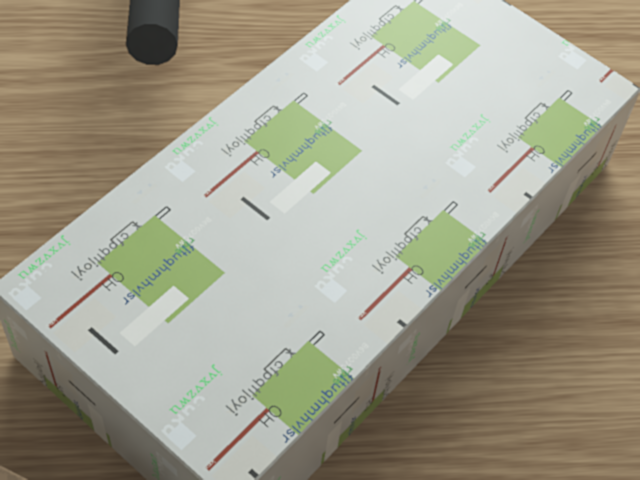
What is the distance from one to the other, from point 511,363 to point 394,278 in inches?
3.13

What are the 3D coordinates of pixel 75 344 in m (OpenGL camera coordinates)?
(-0.089, -0.038, -0.424)

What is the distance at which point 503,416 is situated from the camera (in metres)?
0.480

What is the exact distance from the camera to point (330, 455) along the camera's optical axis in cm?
46.7

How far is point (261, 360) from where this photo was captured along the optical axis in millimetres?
425

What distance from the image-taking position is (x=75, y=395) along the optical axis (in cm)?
44.9

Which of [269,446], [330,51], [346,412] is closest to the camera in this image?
[269,446]

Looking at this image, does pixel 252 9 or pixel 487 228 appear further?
pixel 252 9

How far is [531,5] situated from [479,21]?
9.7 centimetres

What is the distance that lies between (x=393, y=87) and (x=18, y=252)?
178 millimetres

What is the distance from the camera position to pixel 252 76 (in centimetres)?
57.1

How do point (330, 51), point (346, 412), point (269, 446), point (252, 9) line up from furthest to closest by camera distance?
point (252, 9) → point (330, 51) → point (346, 412) → point (269, 446)

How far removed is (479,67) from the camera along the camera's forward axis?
0.508 meters

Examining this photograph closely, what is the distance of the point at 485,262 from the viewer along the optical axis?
474 millimetres

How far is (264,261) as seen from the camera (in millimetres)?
448

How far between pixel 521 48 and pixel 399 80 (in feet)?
0.193

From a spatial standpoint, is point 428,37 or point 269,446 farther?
point 428,37

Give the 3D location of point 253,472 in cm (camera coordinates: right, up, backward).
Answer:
(-2.3, -8.0, -40.2)

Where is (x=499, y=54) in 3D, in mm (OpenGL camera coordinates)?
(79, 81, -513)

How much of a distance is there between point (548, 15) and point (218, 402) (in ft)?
0.985

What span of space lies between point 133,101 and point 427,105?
15.0 centimetres

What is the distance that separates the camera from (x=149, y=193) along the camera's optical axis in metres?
0.462
